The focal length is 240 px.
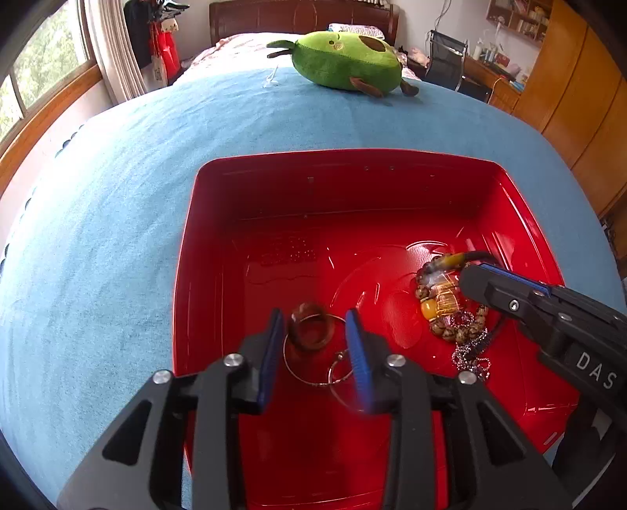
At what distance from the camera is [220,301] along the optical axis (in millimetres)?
155

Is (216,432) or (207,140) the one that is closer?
(216,432)

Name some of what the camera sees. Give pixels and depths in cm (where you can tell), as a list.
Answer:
- avocado plush (347, 65): 26.9 cm
- red tray (352, 188): 17.5 cm
- brown ring (311, 327)

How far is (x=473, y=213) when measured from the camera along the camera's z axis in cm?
20.5

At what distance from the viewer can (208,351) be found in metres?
0.120

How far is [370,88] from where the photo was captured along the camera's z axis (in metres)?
0.289

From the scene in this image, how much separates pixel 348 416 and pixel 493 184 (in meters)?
0.225

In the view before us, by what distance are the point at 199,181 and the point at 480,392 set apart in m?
0.169

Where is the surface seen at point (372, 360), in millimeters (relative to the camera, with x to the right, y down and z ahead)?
(20, 36, 78)

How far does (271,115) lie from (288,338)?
0.268 metres

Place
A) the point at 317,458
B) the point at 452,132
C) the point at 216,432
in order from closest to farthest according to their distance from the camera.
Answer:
the point at 216,432
the point at 317,458
the point at 452,132

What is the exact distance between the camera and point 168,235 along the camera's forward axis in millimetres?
182

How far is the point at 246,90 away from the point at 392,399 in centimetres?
43.1

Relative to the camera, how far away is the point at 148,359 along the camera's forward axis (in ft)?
0.439

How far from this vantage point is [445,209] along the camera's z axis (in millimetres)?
203

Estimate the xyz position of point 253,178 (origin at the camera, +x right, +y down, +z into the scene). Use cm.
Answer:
(-4.0, -5.3, 15.2)

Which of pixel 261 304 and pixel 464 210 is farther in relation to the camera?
pixel 464 210

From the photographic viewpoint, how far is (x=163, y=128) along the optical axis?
10.54 inches
